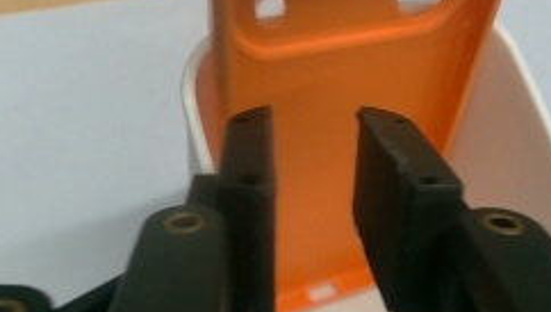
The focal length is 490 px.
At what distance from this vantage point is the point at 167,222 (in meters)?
0.080

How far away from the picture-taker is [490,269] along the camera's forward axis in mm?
68

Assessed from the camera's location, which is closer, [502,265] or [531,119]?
[502,265]

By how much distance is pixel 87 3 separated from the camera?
25.3 centimetres

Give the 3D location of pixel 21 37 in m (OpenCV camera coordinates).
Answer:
(-0.109, -0.051, 0.217)

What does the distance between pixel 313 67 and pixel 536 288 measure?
8.5 centimetres

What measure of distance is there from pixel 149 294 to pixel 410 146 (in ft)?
0.195

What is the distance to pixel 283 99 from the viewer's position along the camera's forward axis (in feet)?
0.451

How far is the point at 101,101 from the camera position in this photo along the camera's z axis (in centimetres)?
21.3

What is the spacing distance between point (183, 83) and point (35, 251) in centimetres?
10.9

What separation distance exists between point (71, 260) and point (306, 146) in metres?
0.102

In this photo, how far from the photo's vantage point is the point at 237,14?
12.1cm

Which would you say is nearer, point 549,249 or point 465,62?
point 549,249

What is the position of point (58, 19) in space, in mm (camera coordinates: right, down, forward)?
(-96, -60, 224)

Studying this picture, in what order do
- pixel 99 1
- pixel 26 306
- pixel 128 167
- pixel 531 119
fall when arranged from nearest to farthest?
1. pixel 26 306
2. pixel 531 119
3. pixel 128 167
4. pixel 99 1

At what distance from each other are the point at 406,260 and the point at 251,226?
29mm

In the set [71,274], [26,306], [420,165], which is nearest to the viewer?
[26,306]

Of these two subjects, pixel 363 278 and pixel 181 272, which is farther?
pixel 363 278

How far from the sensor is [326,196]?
0.547 ft

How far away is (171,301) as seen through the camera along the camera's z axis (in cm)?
6.3

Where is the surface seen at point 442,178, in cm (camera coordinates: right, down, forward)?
(2.9, 0.4, 8.6)

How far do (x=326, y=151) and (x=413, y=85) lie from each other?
0.106 ft

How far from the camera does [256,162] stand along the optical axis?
0.090 meters
